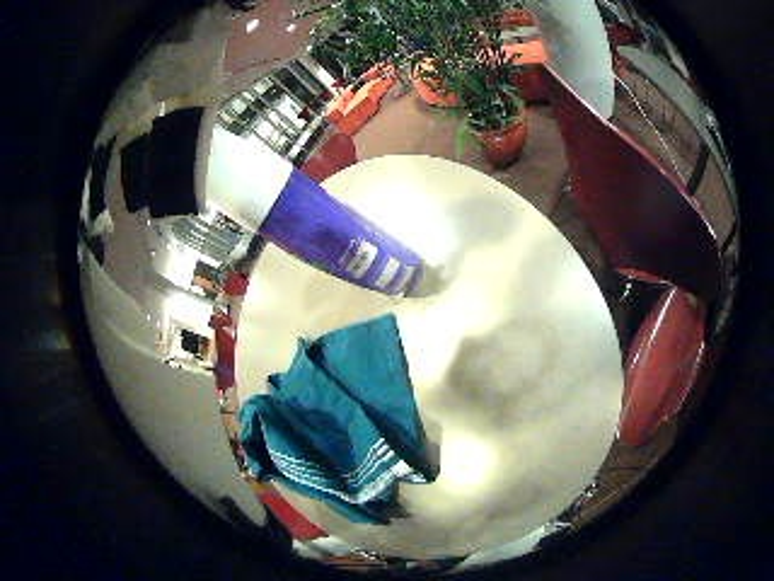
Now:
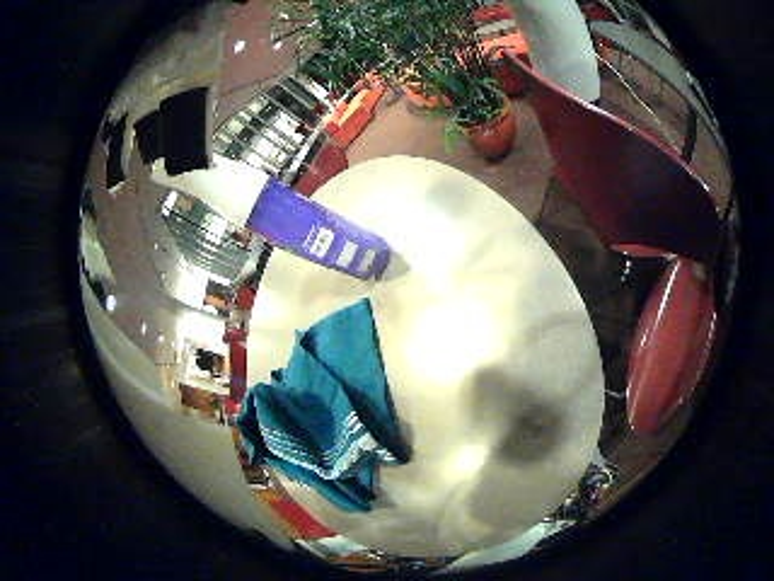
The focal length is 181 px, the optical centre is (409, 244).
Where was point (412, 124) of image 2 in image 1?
[420, 121]
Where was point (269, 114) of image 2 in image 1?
[273, 97]
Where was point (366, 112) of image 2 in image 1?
[373, 103]
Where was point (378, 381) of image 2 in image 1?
[406, 405]
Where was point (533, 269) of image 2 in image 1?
[579, 302]
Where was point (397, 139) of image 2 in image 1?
[405, 134]
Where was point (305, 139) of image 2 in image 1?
[308, 124]
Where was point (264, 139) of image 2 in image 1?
[266, 121]
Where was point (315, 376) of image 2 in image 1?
[327, 392]
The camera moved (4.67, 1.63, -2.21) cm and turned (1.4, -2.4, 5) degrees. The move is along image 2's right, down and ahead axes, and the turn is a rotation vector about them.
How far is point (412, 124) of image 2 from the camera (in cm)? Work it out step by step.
Match in image 1: (420, 121)
Lens distortion: too large to triangulate
Depth by eye ≈ 205.6 cm
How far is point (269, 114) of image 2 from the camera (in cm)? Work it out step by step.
Match in image 1: (273, 97)
Lens distortion: too large to triangulate
Depth by eye ≈ 359.8 cm
